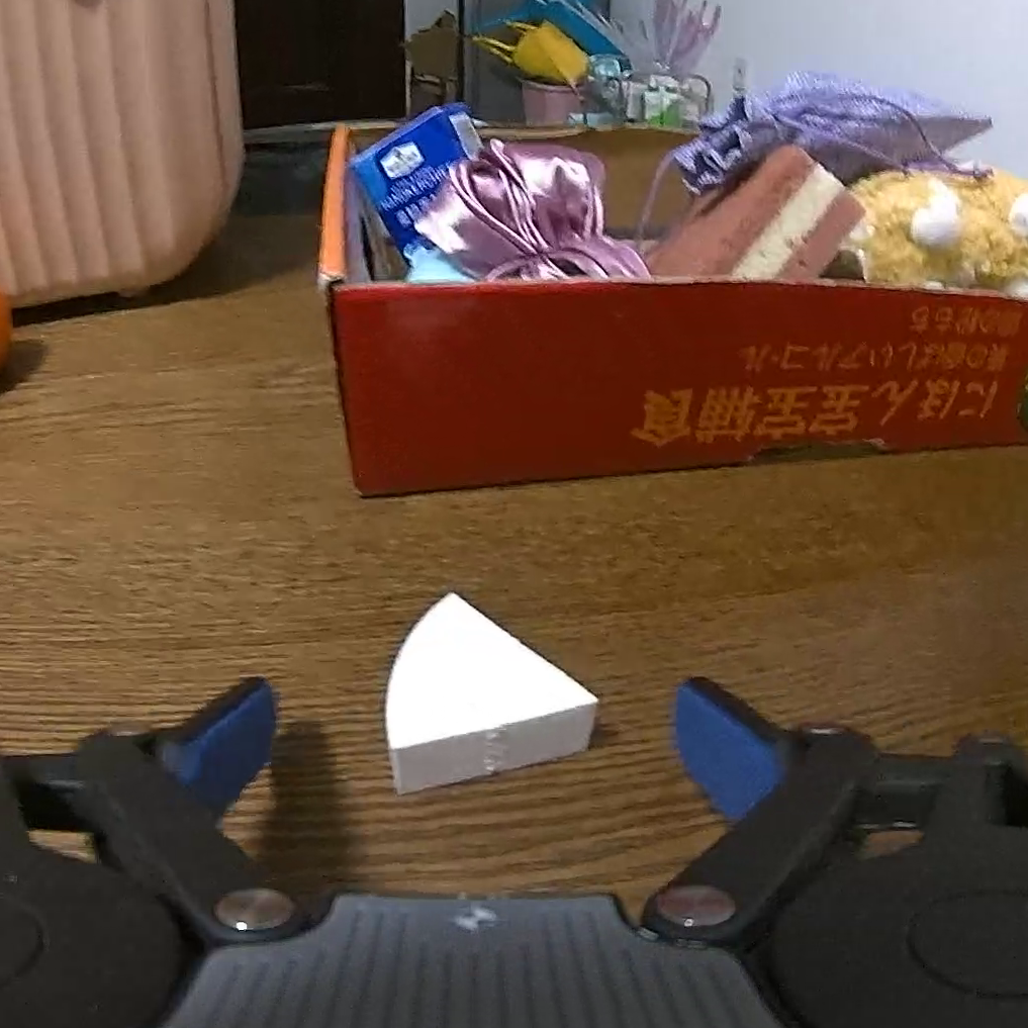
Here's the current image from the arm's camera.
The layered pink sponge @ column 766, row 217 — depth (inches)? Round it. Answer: 8 in
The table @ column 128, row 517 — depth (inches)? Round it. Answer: 9 in
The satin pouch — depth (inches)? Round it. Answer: 10 in
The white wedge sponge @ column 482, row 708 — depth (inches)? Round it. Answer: 6 in
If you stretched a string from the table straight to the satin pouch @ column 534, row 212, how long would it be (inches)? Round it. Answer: 7 in
